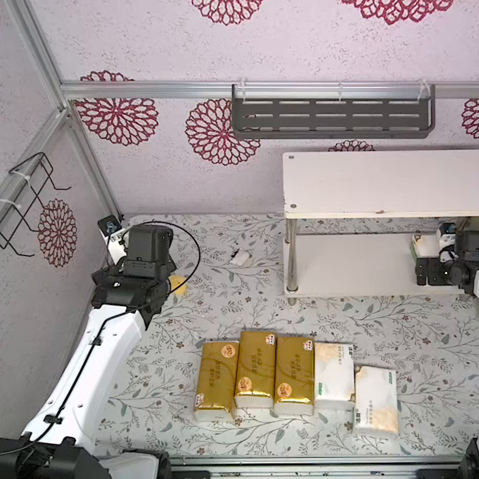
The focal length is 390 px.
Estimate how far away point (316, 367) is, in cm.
86.8
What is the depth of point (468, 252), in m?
0.797
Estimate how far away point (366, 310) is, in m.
1.026
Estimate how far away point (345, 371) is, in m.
0.859
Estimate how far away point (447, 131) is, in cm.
107.4
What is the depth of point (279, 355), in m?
0.874
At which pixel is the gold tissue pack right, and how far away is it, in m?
(294, 386), 0.817 m
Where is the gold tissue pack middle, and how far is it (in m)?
(257, 352), 0.865 m
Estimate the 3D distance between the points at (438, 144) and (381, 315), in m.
0.517
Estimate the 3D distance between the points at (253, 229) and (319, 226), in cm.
20.6
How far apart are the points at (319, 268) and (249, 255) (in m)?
0.219
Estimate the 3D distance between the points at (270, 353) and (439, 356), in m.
0.414
